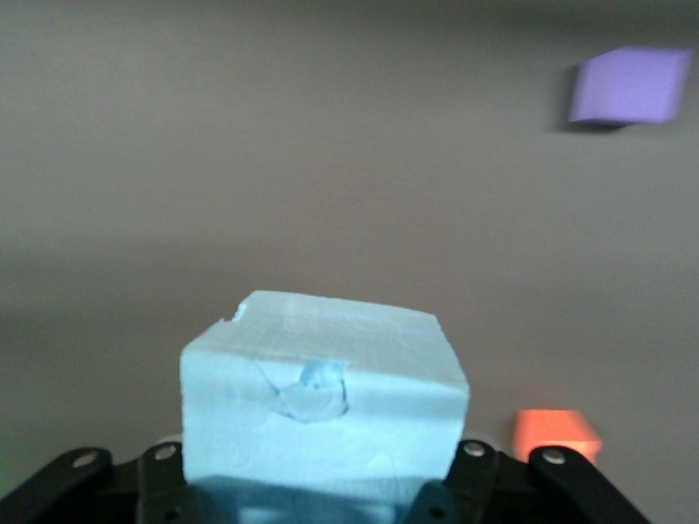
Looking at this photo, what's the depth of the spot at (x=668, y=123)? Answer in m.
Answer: 0.447 m
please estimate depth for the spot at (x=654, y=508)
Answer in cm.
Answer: 57.5 cm
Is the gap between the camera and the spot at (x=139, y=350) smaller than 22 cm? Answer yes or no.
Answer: no
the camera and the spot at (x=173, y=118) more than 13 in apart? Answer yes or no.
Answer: yes
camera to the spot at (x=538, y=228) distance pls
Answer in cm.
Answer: 48.1 cm
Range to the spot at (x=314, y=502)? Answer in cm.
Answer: 9.0 cm
